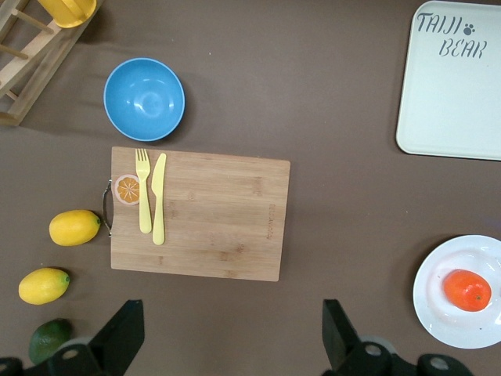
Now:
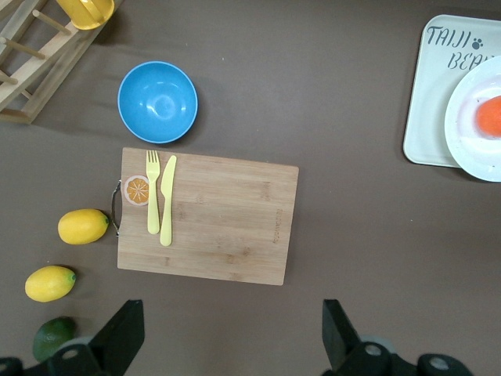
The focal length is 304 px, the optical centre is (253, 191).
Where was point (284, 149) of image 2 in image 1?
[275, 143]
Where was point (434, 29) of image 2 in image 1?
[424, 16]
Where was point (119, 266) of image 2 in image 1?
[112, 267]
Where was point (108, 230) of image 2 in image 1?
[100, 231]
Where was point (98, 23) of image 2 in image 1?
[80, 21]
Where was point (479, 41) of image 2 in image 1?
[471, 26]
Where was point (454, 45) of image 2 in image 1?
[445, 32]
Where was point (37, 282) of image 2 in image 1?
[30, 285]
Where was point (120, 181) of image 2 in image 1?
[110, 181]
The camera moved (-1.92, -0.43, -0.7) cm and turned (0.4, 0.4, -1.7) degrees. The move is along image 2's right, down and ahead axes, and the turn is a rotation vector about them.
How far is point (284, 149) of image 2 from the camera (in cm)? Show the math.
Same point in image 1: (275, 143)
Lens distortion: small
Without the rotation = (275, 143) rotated by (-0.4, -0.4, 1.7) degrees = (274, 146)
Shift in x = 274 - 284 = -10 px
Pixels from centre = 274 - 253 = 21 px
Depth = (focal length * move right - pixels from centre * move ahead) / shift = (304 * (-1.92) - 21 * (-0.7)) / (-10) = (-583.68 - (-14.7)) / (-10) = -568.98 / (-10) = 56.9 cm
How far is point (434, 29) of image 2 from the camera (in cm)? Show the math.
Same point in image 1: (424, 16)
Lens distortion: small
Without the rotation = (424, 16) rotated by (-0.4, -0.4, 1.7) degrees = (426, 25)
Shift in x = 426 - 434 = -8 px, too small to triangulate
Depth by eye ~ 54.8 cm
